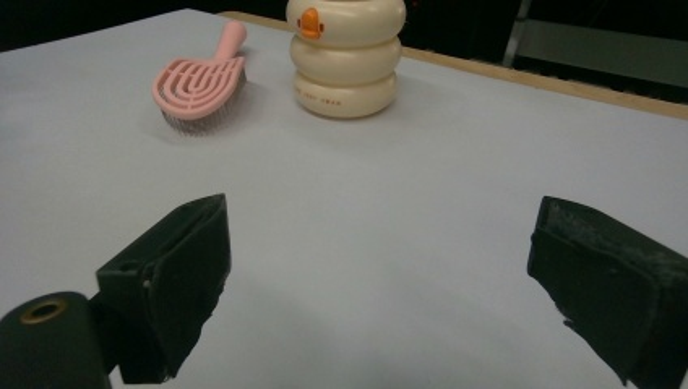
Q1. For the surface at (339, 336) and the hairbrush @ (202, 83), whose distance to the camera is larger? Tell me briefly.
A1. the hairbrush @ (202, 83)

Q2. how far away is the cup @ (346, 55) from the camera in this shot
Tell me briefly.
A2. It's about 0.286 metres away.

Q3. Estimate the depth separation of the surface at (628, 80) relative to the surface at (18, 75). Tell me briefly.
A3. Looks like 1.076 metres.

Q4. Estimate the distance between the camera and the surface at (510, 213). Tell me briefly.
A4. Maybe 0.234 metres.

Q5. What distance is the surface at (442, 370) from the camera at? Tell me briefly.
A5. 0.157 metres from the camera.

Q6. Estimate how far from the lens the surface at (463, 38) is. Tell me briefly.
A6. Approximately 1.718 metres.

